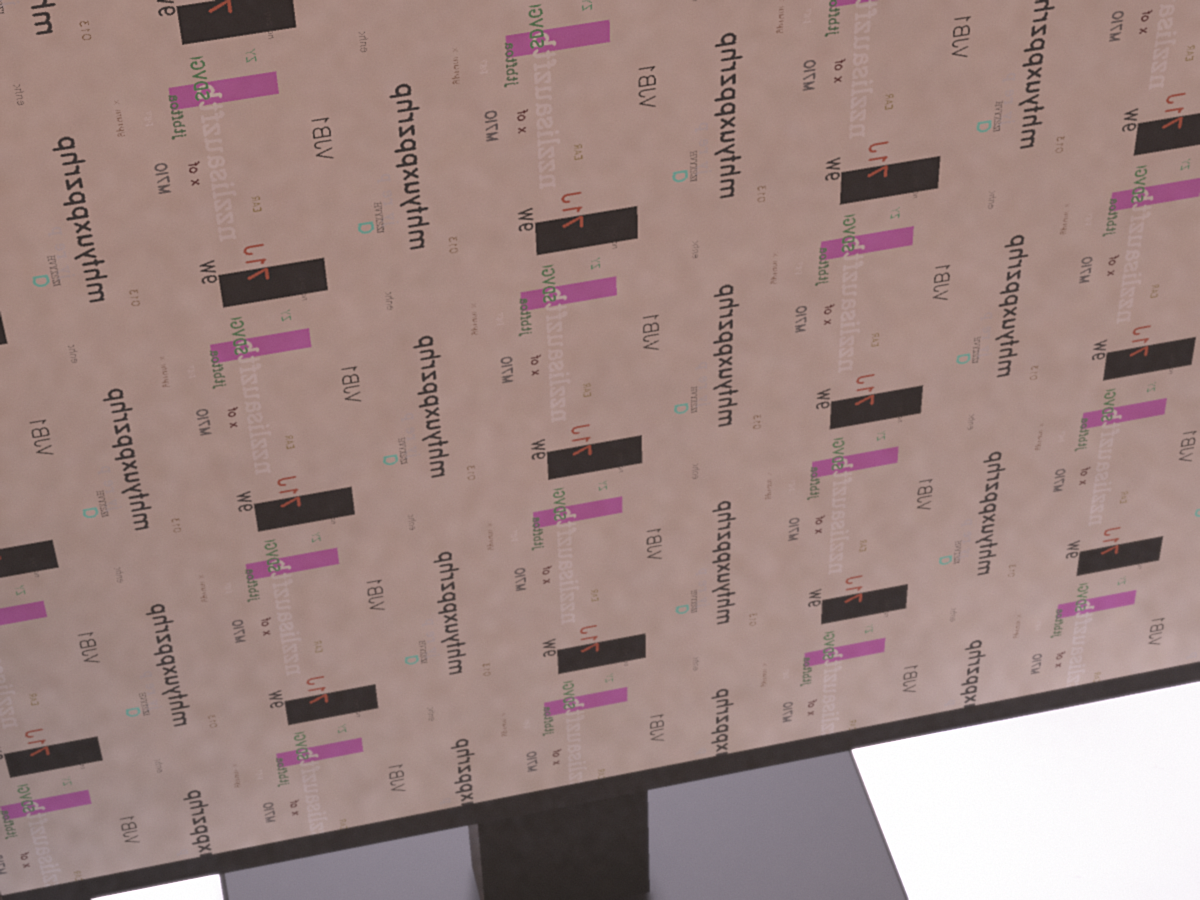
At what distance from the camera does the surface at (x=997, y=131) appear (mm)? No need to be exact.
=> 720
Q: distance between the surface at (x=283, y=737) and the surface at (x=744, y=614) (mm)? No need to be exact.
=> 139
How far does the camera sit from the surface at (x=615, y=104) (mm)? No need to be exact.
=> 686
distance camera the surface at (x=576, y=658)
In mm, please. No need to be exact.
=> 822
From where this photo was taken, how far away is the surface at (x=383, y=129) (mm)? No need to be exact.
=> 675
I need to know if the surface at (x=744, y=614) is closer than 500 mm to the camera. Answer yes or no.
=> no
